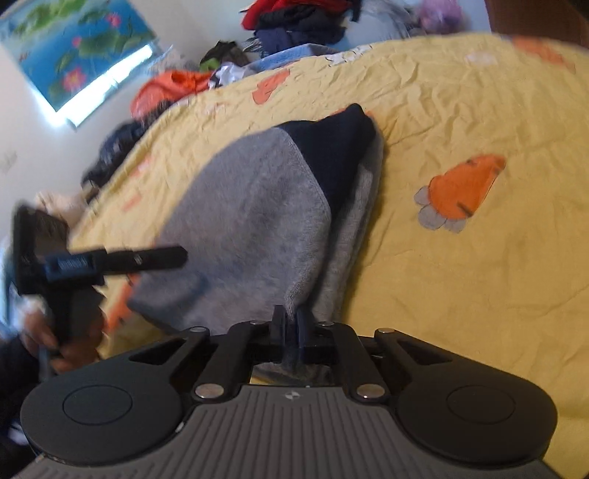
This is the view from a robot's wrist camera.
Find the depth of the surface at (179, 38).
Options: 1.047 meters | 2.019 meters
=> 2.019 meters
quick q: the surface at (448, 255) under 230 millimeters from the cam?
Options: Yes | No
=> Yes
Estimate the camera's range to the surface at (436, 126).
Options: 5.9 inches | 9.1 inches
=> 9.1 inches
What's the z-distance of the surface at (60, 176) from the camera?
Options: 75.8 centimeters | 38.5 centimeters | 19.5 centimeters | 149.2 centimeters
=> 149.2 centimeters
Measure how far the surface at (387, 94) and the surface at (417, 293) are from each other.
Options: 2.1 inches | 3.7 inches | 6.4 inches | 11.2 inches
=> 11.2 inches
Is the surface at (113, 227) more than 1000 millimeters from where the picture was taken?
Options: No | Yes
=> No
